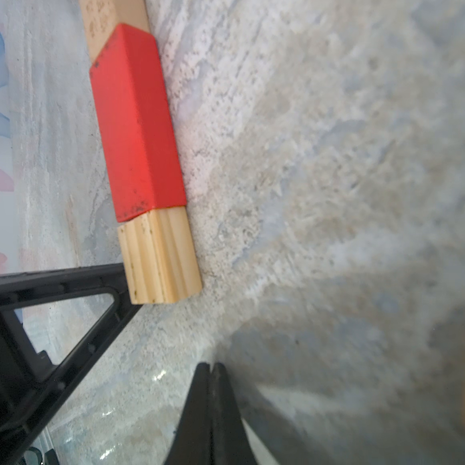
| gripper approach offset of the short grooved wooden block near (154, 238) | 1.8 cm |
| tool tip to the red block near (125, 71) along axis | 4.3 cm |
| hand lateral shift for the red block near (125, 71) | 3.1 cm to the left |
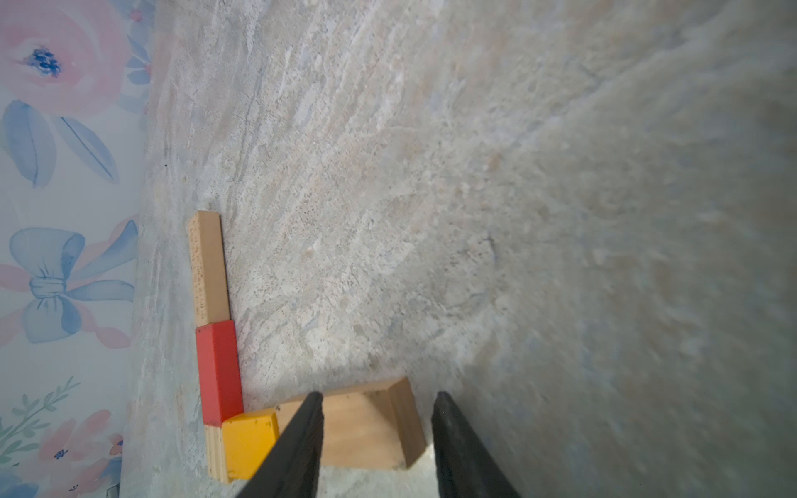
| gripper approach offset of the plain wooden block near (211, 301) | 9.0 cm |
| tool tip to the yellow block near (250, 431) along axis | 2.9 cm |
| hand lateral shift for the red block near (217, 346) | 10.7 cm to the left |
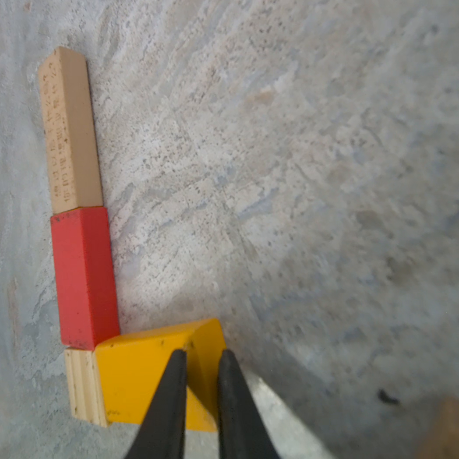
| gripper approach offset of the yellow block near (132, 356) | 1.3 cm |
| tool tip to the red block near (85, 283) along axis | 3.9 cm |
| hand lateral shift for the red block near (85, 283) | 5.5 cm to the left |
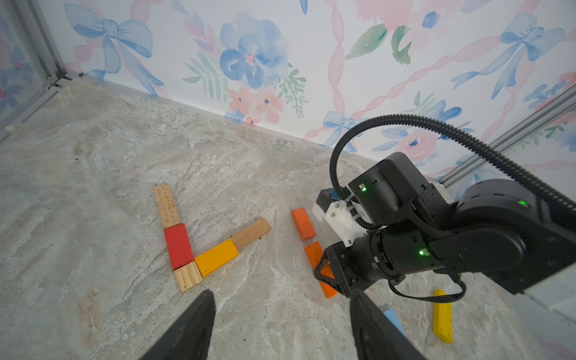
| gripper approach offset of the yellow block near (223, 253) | 17.4 cm |
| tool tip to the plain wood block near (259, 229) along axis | 22.7 cm |
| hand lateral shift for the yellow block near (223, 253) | 9.6 cm to the left |
